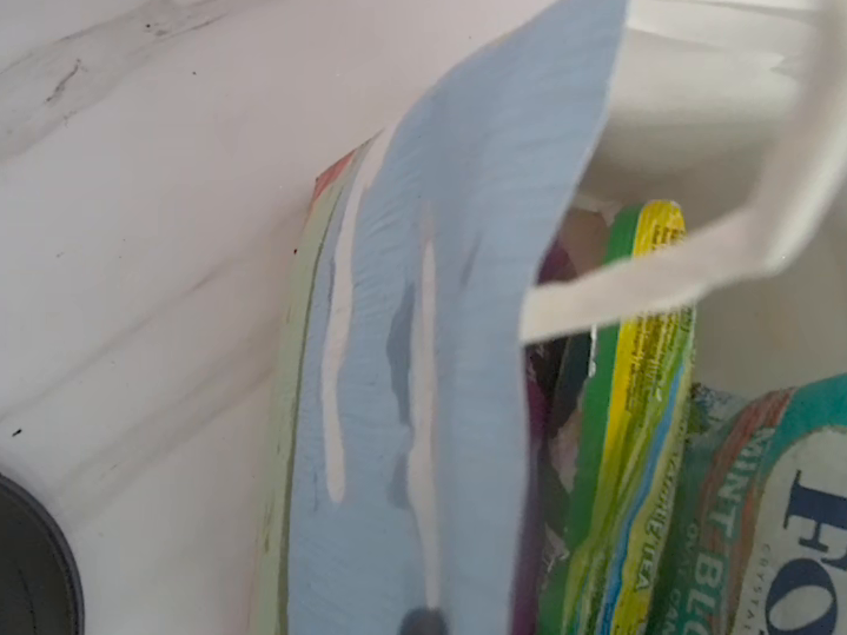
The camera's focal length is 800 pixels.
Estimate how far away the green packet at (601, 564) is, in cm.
19.1
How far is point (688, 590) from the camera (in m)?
0.192
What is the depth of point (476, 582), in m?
0.080
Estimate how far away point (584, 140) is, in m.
0.076
